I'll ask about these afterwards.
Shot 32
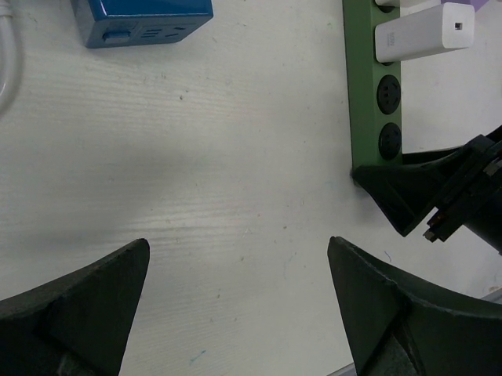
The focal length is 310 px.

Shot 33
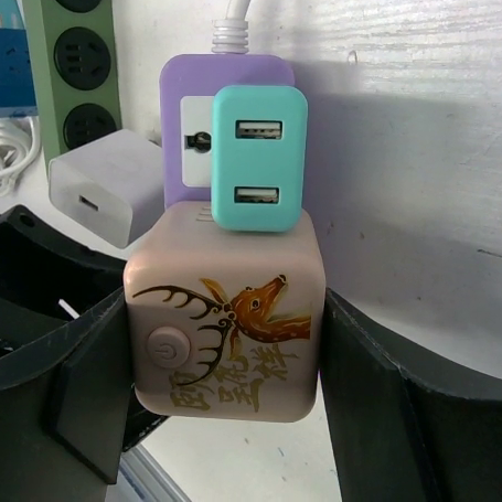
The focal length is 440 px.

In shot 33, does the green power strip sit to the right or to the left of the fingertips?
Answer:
Left
